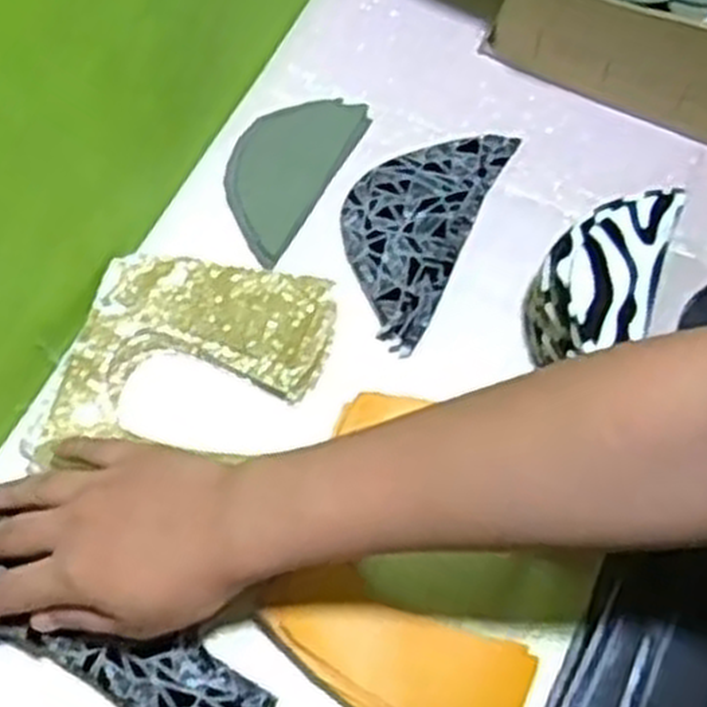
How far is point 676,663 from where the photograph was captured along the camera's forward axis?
1.559 ft

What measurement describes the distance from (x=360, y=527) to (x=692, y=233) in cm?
29.8

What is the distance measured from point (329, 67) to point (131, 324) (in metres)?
0.208

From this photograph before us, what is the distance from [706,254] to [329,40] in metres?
0.264

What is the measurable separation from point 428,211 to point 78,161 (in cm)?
20.0

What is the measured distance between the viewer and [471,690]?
482mm

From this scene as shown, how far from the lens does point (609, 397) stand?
354 mm

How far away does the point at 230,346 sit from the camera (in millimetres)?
565

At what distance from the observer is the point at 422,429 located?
1.340 feet

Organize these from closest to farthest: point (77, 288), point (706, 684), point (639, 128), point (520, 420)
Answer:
point (520, 420)
point (706, 684)
point (77, 288)
point (639, 128)

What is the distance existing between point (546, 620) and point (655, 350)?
0.205m

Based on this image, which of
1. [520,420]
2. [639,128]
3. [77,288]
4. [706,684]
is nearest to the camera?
[520,420]

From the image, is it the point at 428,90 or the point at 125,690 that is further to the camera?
the point at 428,90

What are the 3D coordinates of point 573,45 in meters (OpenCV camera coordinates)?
(0.129, -0.181, 0.580)

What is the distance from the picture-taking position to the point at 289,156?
60.9 cm

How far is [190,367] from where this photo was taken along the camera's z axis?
568 mm

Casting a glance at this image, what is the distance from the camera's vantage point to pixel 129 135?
1.767 ft

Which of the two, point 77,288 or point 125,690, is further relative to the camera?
point 77,288

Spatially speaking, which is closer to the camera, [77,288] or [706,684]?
[706,684]

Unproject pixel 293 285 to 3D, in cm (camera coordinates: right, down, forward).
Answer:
(-3.3, -4.0, 56.9)

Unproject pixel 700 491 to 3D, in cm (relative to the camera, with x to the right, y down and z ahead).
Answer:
(11.3, 4.3, 34.7)

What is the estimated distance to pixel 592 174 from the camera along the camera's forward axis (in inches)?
23.84

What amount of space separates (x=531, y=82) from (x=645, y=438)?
344 mm
